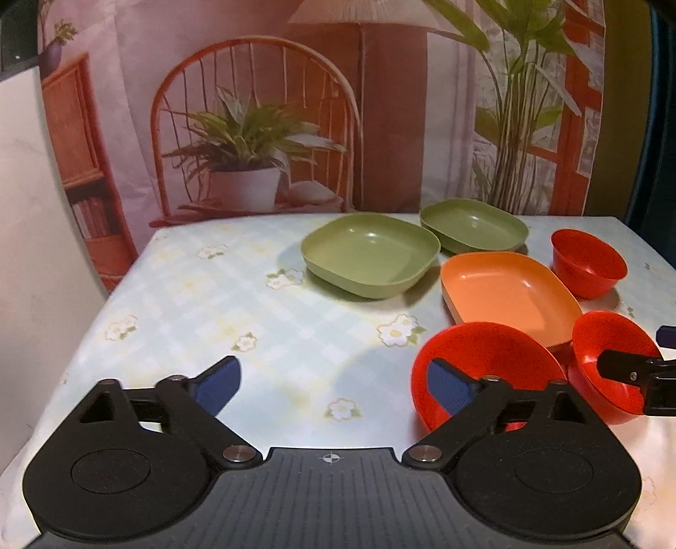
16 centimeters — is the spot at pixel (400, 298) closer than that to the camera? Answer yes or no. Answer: no
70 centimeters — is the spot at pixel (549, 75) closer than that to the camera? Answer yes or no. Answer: yes
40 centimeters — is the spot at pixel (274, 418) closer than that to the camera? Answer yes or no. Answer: yes
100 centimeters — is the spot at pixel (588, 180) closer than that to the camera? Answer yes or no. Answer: yes
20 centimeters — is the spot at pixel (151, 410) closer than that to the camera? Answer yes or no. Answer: yes
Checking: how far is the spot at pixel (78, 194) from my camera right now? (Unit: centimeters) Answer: 56.2 centimeters
